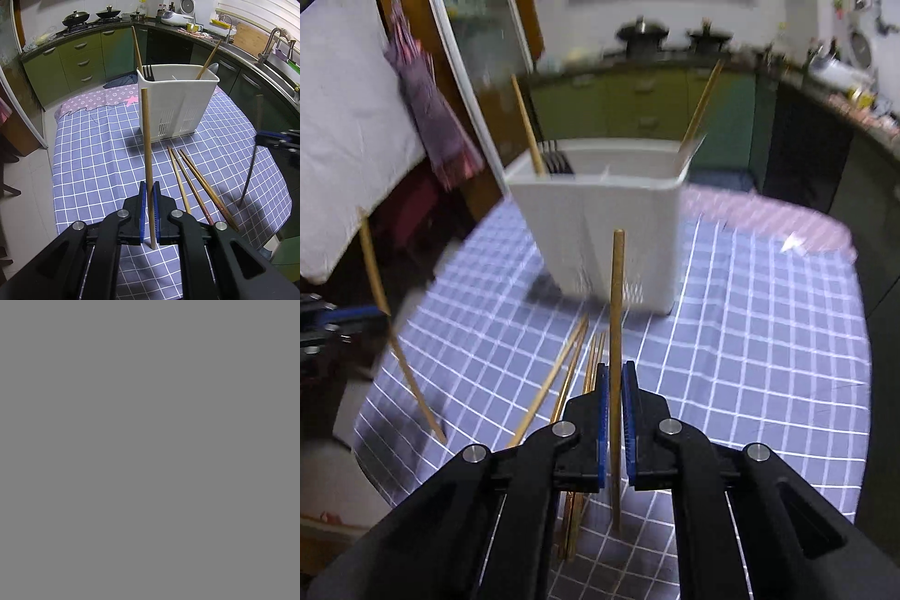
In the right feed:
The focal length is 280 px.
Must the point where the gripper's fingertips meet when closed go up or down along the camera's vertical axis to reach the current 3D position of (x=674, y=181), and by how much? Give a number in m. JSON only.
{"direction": "up", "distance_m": 0.114}

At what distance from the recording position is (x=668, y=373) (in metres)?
0.255

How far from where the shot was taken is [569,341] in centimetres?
29.3

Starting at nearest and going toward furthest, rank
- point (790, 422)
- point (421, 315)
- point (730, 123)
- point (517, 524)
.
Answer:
point (517, 524) < point (790, 422) < point (421, 315) < point (730, 123)

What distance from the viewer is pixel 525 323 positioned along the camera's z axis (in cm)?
32.1

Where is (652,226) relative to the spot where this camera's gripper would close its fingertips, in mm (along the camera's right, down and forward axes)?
(33, -92, 71)

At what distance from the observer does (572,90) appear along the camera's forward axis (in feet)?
4.163

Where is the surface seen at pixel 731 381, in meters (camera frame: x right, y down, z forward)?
(0.123, 0.076, 0.237)

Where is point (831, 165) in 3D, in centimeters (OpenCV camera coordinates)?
(80.0, -47.7, 65.8)

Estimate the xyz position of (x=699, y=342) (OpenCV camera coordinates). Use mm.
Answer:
(99, 41, 267)

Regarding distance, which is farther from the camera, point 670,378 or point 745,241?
point 745,241

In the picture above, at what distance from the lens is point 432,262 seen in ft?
4.919

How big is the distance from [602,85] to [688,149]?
4.925ft

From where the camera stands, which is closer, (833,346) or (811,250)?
(833,346)

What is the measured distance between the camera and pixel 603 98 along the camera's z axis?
1.303 meters

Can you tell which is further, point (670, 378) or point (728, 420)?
point (670, 378)

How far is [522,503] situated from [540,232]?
9.22 inches

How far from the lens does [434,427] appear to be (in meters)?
0.239

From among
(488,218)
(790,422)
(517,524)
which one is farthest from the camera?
(488,218)

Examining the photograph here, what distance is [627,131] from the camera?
1.482 metres

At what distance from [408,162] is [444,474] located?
4.422ft

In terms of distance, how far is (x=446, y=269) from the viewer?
0.414 m

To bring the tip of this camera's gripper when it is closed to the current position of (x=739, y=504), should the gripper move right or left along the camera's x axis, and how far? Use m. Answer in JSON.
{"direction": "right", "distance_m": 0.031}

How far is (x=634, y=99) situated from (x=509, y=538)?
5.671ft

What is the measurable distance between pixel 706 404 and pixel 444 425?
0.274 m

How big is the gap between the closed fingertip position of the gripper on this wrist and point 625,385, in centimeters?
2.5

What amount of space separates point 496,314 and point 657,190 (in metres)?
0.250
